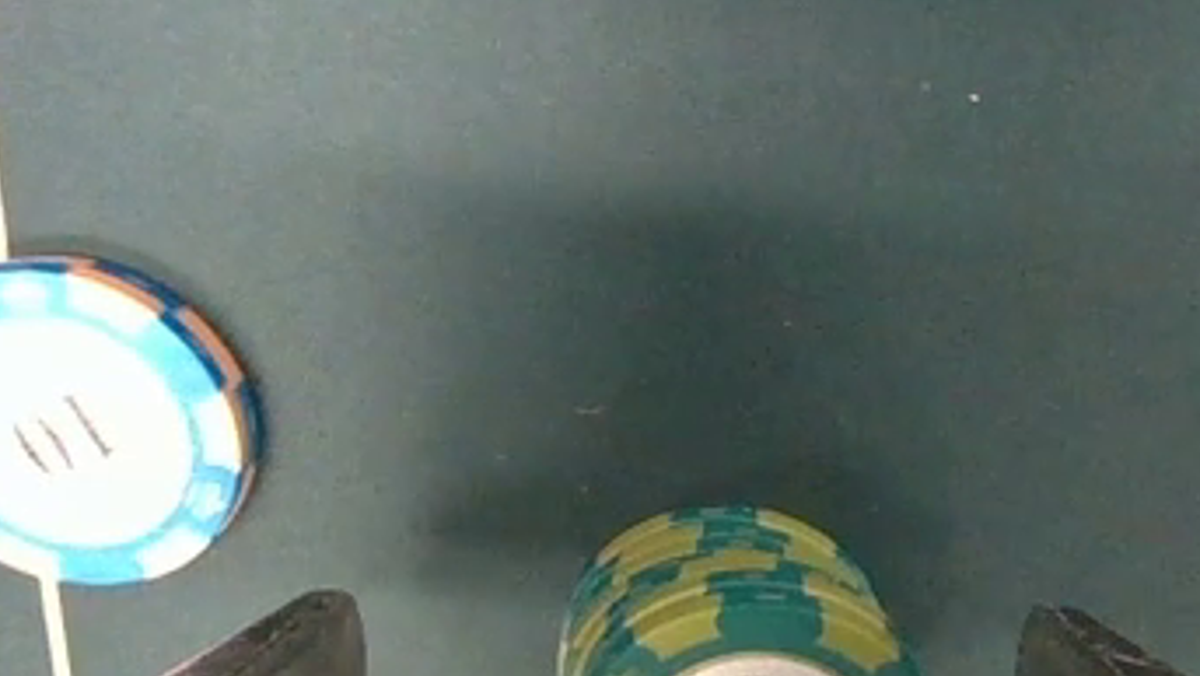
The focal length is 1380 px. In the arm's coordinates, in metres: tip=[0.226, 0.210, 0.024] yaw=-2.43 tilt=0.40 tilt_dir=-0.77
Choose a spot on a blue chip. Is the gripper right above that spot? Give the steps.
Blue chip: at (68, 408)
Spot straight below the gripper: (689, 627)
Offset right in the image ≈ -0.069 m
Offset up in the image ≈ 0.019 m
Image right, in the arm's axes = (cos(yaw), sin(yaw)) = (cos(-2.43), sin(-2.43)) = (-0.757, -0.653)
Image up, in the arm's axes = (-sin(yaw), cos(yaw)) = (0.653, -0.757)
Move = offset right · image right + offset up · image up = -0.069 · (-0.757, -0.653) + 0.019 · (0.653, -0.757) = (0.065, 0.031) m
Goal = tip + move = (0.226, 0.210) + (0.065, 0.031) = (0.291, 0.241) m
Length of the move = √(0.065² + 0.031²) = 0.072 m
Lined up (within 0.02 m)? 0.072 ≥ 0.02, so no
